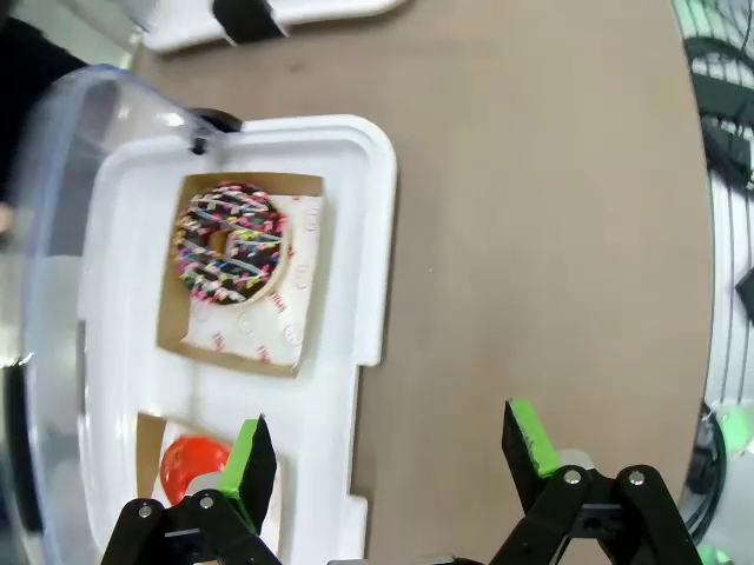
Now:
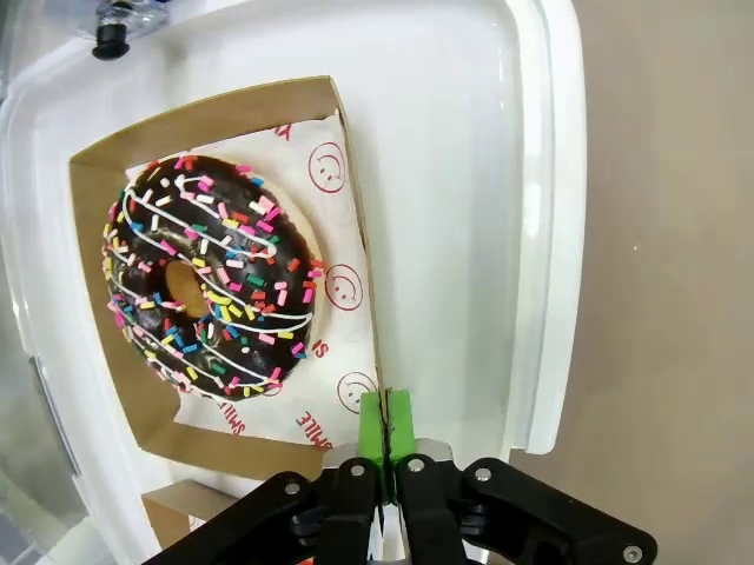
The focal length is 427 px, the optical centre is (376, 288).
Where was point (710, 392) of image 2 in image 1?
[490, 356]
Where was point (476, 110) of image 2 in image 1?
[353, 202]
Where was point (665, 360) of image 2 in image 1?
[453, 332]
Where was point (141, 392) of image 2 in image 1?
[164, 333]
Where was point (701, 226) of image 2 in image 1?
[469, 257]
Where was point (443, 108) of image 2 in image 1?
[340, 201]
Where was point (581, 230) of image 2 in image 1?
[386, 248]
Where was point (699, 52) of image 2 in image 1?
[474, 169]
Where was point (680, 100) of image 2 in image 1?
[458, 195]
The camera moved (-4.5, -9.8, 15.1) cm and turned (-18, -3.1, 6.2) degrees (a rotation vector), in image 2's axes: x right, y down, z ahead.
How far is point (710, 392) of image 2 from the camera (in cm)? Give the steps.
Match in image 1: (490, 356)
Lens distortion: too large to triangulate
Depth ~ 13.8 cm
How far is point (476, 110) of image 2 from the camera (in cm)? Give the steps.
Match in image 1: (353, 202)
Lens distortion: too large to triangulate
Depth ~ 12.8 cm
